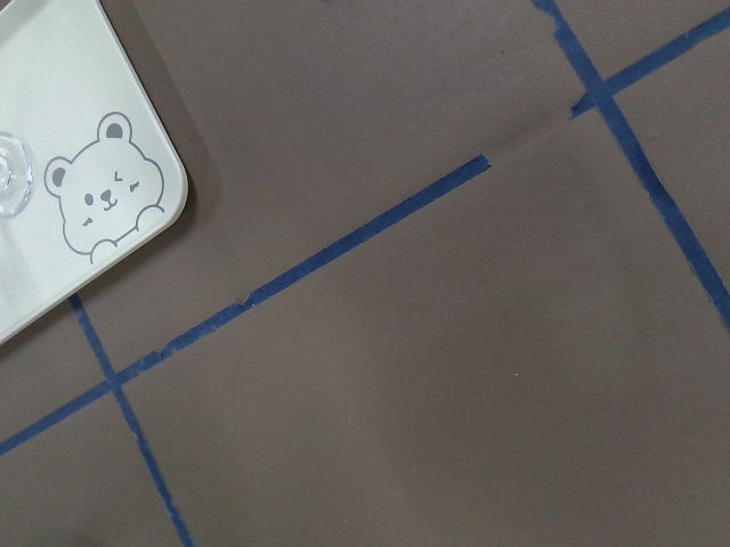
Point x=616, y=19 appears at a camera distance of 11.8 in.
In the real scene, point x=495, y=82 and point x=3, y=324 are separated by 16.9 in, point to point.
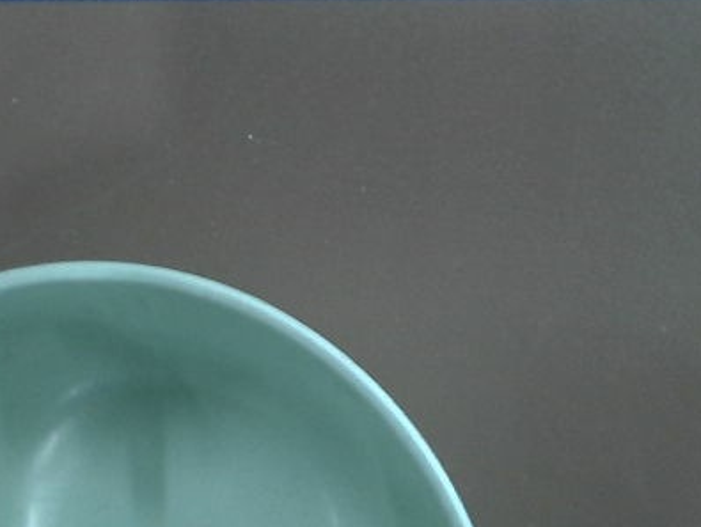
Point x=279, y=229 appears at a camera distance of 7.4 in.
In the real scene, point x=474, y=20 and point x=192, y=458 are separated by 4.6 in, point to point.
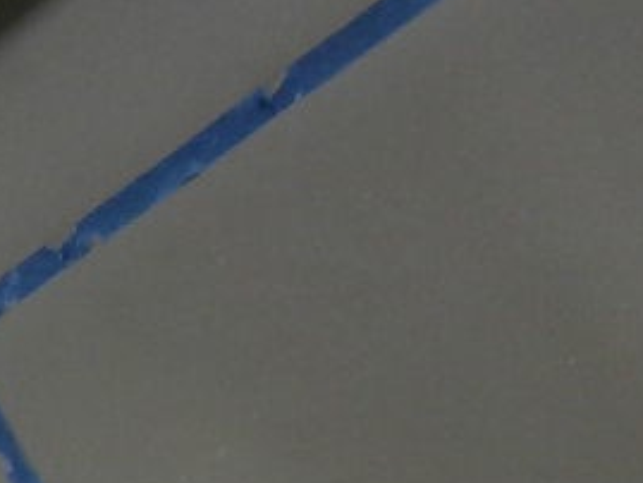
Point x=622, y=180 appears at a camera distance of 11.6 in.
In the real scene, point x=598, y=22 and point x=354, y=369 are separated by 4.4 in, point to point.
